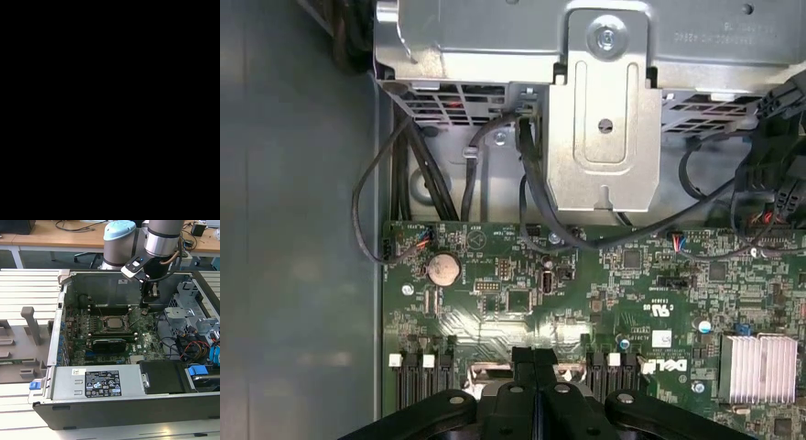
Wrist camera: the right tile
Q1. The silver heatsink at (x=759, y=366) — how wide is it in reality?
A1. Roughly 49 millimeters.

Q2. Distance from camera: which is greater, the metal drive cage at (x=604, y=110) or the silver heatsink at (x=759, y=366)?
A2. The silver heatsink.

